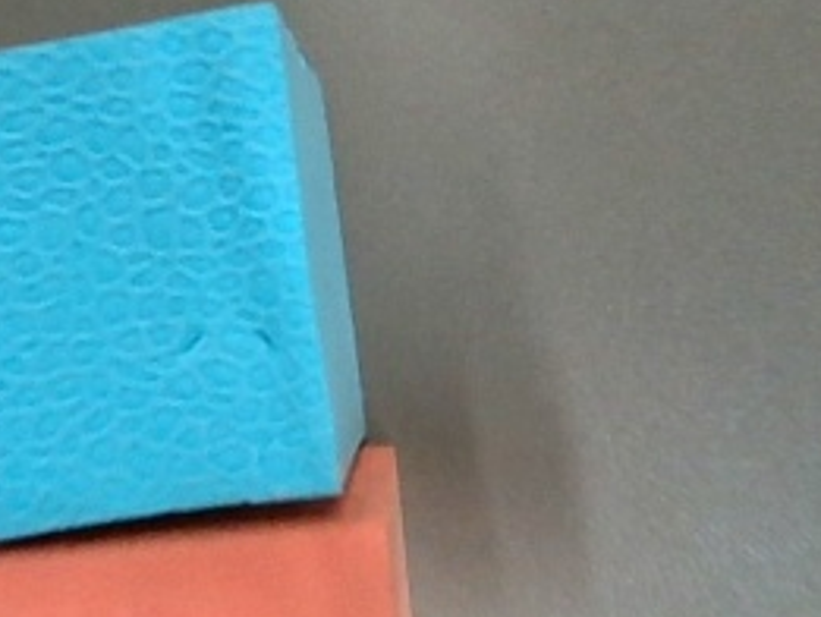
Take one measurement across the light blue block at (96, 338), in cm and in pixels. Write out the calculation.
Actual size ≈ 5.7 cm
Opposite edges: (51, 46), (125, 518)
Apparent size = √((125 − 51)² + (518 − 46)²) = 478 px
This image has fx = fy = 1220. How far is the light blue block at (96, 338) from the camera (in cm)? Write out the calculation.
Distance from the camera = focal length × actual size ÷ apparent size = 1220 × 5.7 ÷ 478 = 14.5 cm
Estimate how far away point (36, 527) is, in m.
0.144
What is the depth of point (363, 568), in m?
0.144
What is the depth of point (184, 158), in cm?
14.3
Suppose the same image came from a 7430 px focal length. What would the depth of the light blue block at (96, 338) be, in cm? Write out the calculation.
Distance from the camera = focal length × actual size ÷ apparent size = 7430 × 5.7 ÷ 478 = 88.6 cm
